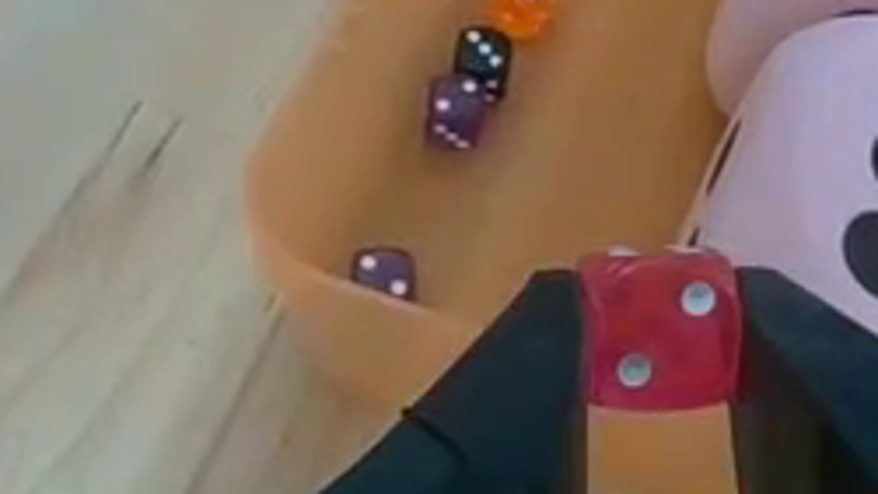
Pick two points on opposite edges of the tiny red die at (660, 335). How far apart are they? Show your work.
Physical span ≈ 1.4 cm
Edges: (657, 255), (664, 409)
Apparent span = √((664 - 657)² + (409 - 255)²) = 154 px
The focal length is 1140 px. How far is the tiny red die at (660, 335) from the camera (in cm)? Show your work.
Depth = focal length · physical span / apparent span = 1140 · 1.4 / 154 = 10.4 cm
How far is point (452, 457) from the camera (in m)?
0.069
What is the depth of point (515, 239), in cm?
26.1
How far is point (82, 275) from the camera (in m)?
0.241
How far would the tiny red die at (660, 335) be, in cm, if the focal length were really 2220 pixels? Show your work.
Depth = focal length · physical span / apparent span = 2220 · 1.4 / 154 = 20.2 cm
